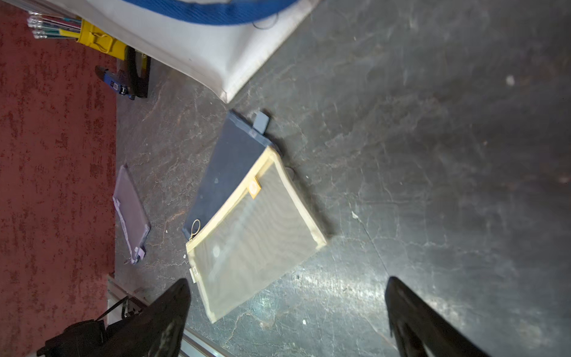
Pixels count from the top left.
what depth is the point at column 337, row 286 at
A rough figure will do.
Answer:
Approximately 21 cm
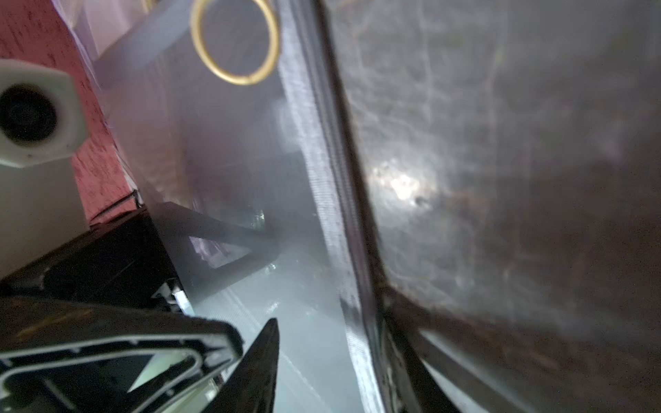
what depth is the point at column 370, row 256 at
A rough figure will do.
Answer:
Approximately 9 cm
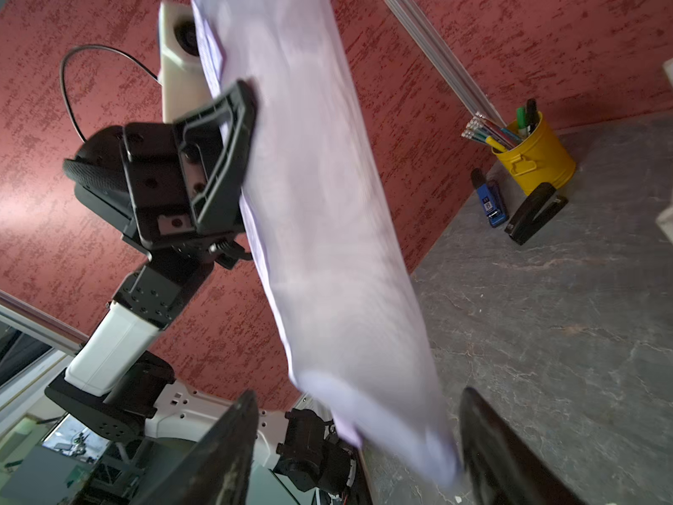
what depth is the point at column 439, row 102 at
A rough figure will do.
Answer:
Approximately 71 cm
